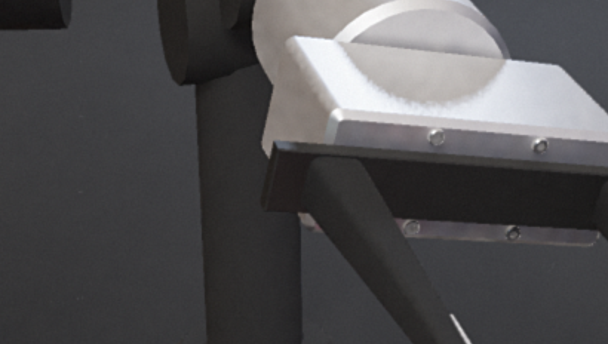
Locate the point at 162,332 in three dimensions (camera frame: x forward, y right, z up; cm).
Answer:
(78.1, -7.7, -8.7)

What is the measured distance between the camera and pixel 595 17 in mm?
1527

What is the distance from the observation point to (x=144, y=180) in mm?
1028

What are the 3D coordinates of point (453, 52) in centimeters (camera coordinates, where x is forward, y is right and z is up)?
(46.7, 4.9, 3.9)

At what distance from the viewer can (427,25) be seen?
0.460 meters

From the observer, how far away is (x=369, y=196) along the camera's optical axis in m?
0.385

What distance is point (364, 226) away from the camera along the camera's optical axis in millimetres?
371

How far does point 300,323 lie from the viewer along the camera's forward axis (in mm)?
675

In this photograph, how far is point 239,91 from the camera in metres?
0.623

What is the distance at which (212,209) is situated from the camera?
64.7 centimetres

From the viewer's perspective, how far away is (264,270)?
650 millimetres

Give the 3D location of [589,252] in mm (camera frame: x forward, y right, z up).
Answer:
(879, 177, -50)
